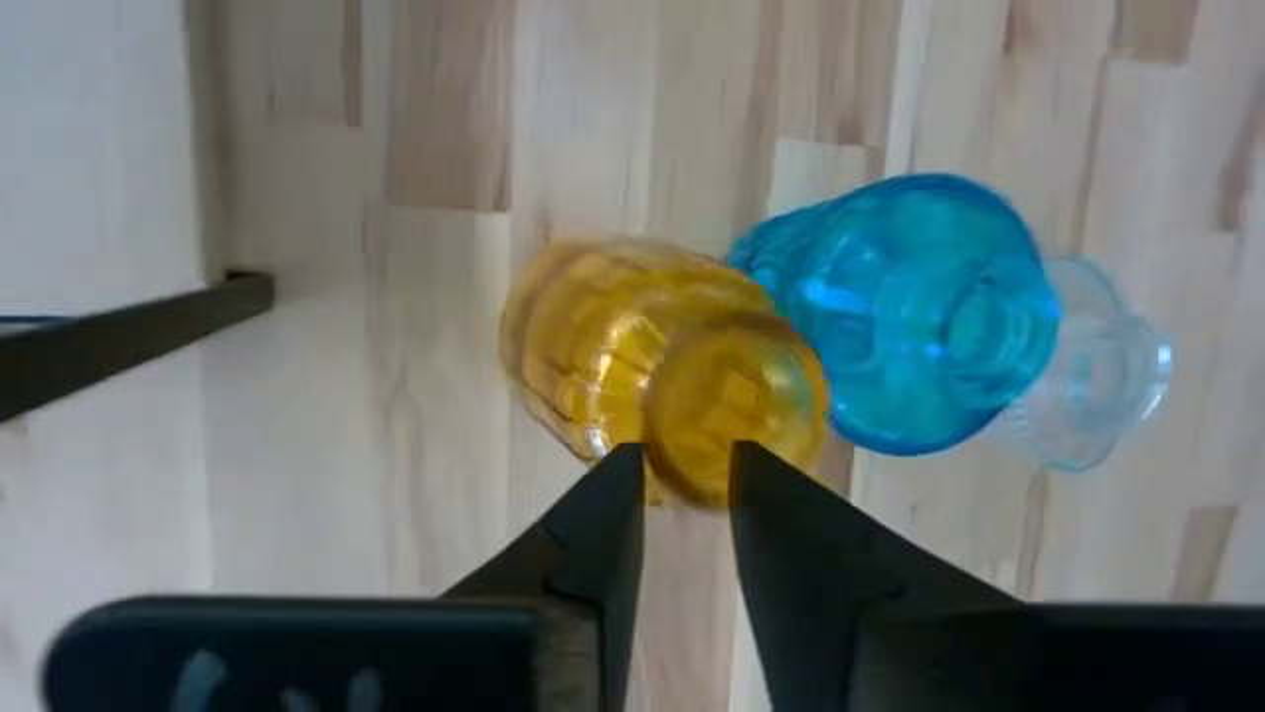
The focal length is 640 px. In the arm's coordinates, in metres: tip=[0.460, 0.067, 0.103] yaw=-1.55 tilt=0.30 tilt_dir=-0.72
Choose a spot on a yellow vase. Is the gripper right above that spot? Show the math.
Yellow vase: at (657, 358)
Spot straight below the gripper: (695, 473)
Error right in the picture ~ -0.007 m
Error up in the picture ~ 0.019 m
Picture right, in the arm's axes = (cos(yaw), sin(yaw)) = (cos(-1.55), sin(-1.55)) = (0.021, -1.000)
Picture up, in the arm's axes = (-sin(yaw), cos(yaw)) = (1.000, 0.021)
Move = error right * picture right + error up * picture up = -0.007 * (0.021, -1.000) + 0.019 * (1.000, 0.021) = (0.019, 0.007) m
Target = tip + move = (0.460, 0.067) + (0.019, 0.007) = (0.479, 0.074) m
Length of the move = sqrt(0.019**2 + 0.007**2) = 0.02025 m
Lined up (within 0.02 m)? 0.02025 >= 0.02, so no
